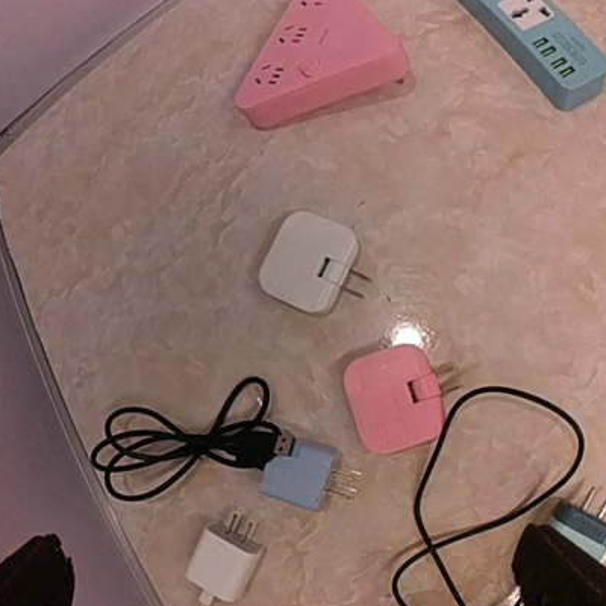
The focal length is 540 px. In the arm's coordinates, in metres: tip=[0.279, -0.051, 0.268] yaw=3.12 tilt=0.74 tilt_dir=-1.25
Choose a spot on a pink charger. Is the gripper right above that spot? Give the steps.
Pink charger: pixel (393, 397)
Spot straight below the gripper: (406, 465)
Gap right in the image ≈ -0.006 m
Gap up in the image ≈ 0.045 m
Image right, in the arm's axes = (cos(yaw), sin(yaw)) = (cos(3.12), sin(3.12)) = (-1.000, 0.022)
Image up, in the arm's axes = (-sin(yaw), cos(yaw)) = (-0.022, -1.000)
Move = gap right · image right + gap up · image up = -0.006 · (-1.000, 0.022) + 0.045 · (-0.022, -1.000) = (0.005, -0.045) m
Target = tip + move = (0.279, -0.051) + (0.005, -0.045) = (0.284, -0.096) m
Distance to move = √(0.005² + (-0.045)²) = 0.045 m
Lined up (within 0.02 m)? 0.045 ≥ 0.02, so no
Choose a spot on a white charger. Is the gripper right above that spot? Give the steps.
White charger: pixel (309, 261)
Spot straight below the gripper: (406, 465)
Gap right in the image ≈ -0.057 m
Gap up in the image ≈ 0.141 m
Image right, in the arm's axes = (cos(yaw), sin(yaw)) = (cos(3.12), sin(3.12)) = (-1.000, 0.022)
Image up, in the arm's axes = (-sin(yaw), cos(yaw)) = (-0.022, -1.000)
Move = gap right · image right + gap up · image up = -0.057 · (-1.000, 0.022) + 0.141 · (-0.022, -1.000) = (0.054, -0.142) m
Target = tip + move = (0.279, -0.051) + (0.054, -0.142) = (0.333, -0.193) m
Distance to move = √(0.054² + (-0.142)²) = 0.152 m
Lined up (within 0.02 m)? 0.152 ≥ 0.02, so no
